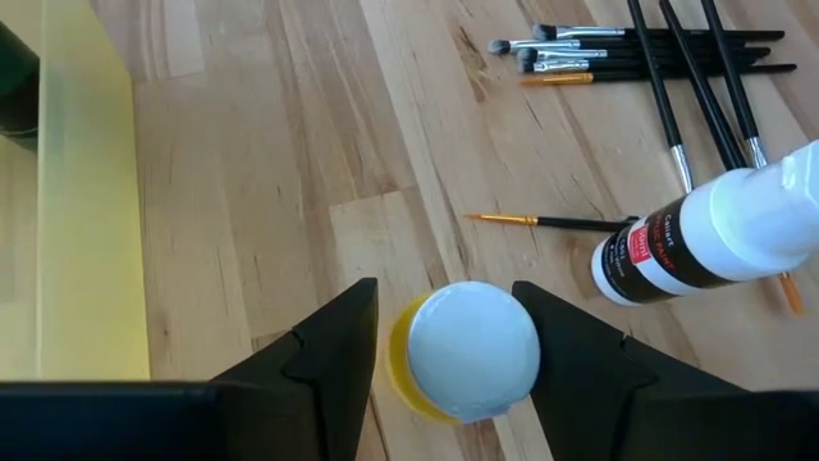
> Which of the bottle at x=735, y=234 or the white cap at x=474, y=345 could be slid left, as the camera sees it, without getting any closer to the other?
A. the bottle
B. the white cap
B.
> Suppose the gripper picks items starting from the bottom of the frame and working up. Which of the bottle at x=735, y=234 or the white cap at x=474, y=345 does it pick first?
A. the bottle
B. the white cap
B.
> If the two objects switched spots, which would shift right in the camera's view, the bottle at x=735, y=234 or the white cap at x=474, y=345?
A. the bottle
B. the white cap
B.
